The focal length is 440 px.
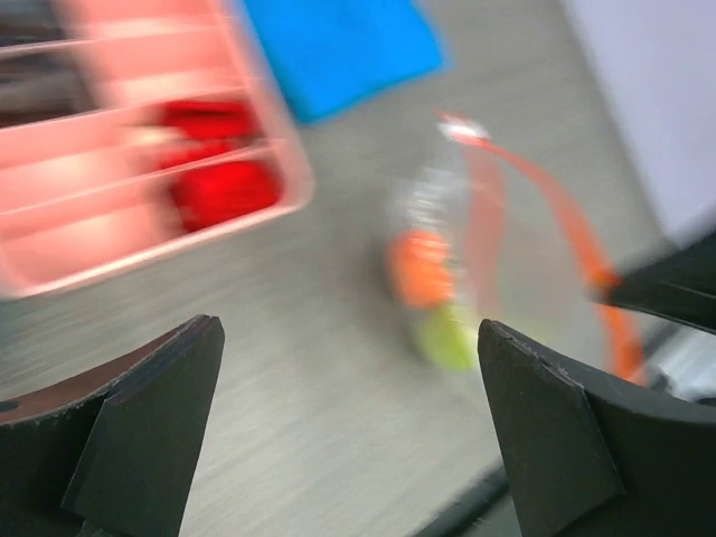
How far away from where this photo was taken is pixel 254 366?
1.380ft

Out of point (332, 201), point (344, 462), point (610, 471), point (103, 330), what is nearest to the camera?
point (610, 471)

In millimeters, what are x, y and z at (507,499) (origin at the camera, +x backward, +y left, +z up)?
(-513, -175, -269)

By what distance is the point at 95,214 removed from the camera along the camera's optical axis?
1.236 ft

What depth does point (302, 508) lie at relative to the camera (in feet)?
1.37

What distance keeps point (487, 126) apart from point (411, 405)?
1.242 feet

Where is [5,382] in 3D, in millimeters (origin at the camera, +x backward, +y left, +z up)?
(-342, 279, -87)

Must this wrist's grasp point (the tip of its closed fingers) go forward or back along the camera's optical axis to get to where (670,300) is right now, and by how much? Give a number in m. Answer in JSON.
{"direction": "forward", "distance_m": 0.098}

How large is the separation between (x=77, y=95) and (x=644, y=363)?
763 millimetres

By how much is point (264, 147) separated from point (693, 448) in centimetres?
37.8

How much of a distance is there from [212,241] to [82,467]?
369 mm

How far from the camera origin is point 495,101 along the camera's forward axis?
0.61m

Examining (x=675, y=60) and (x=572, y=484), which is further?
(x=675, y=60)

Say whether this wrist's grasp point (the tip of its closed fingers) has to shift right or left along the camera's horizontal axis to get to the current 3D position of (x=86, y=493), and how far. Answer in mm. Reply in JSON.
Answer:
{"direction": "left", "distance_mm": 42}

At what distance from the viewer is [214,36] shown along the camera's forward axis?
1.309ft

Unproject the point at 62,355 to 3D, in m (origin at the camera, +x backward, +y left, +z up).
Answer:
(-0.360, 0.246, -0.070)

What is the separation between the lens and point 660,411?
69 mm

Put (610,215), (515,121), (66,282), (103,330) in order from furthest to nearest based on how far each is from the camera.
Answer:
(610,215) > (515,121) > (103,330) > (66,282)

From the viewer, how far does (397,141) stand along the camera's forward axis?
52.9cm

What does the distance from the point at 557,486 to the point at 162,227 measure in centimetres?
39.0

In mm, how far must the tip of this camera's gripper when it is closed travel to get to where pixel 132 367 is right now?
71

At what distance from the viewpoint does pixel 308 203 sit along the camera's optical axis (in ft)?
1.54

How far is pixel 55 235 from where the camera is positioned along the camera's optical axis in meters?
0.37

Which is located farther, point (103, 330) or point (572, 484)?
point (103, 330)

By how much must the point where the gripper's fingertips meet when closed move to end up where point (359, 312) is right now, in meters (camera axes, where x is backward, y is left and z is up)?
(-0.324, -0.004, -0.027)

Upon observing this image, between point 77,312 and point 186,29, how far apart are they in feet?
0.86

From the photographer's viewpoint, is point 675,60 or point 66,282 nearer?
point 66,282
